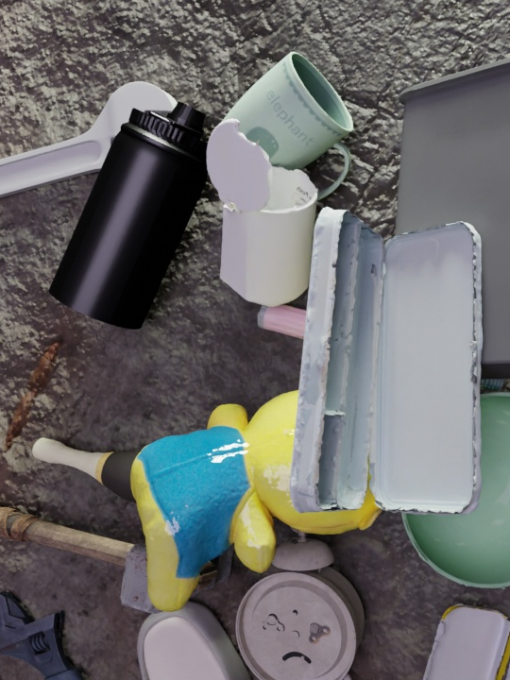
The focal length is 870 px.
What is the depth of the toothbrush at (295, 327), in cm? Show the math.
Edge pixels: (258, 312), (506, 381)
Actual size across the line of sight ≈ 22.0 cm
Size in the image = sqrt((506 - 258)^2 + (381 - 312)^2) = 257 px
Depth = focal length * actual size / size in the image = 870 * 22.0 / 257 = 74.5 cm
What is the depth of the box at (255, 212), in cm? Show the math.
Edge pixels: (235, 118), (258, 304)
Actual size across the line of sight ≈ 15.2 cm
Size in the image = sqrt((258 - 235)^2 + (304 - 118)^2) = 187 px
Depth = focal length * actual size / size in the image = 870 * 15.2 / 187 = 70.7 cm
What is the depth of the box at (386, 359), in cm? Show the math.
Edge pixels: (333, 208), (326, 511)
Actual size across the line of sight ≈ 20.6 cm
Size in the image = sqrt((333 - 326)^2 + (511 - 208)^2) = 303 px
Depth = focal length * actual size / size in the image = 870 * 20.6 / 303 = 59.1 cm
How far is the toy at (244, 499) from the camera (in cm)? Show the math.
Edge pixels: (149, 594), (374, 498)
Actual size across the line of sight ≈ 19.1 cm
Size in the image = sqrt((374 - 149)^2 + (594 - 498)^2) = 245 px
Depth = focal length * actual size / size in the image = 870 * 19.1 / 245 = 67.8 cm
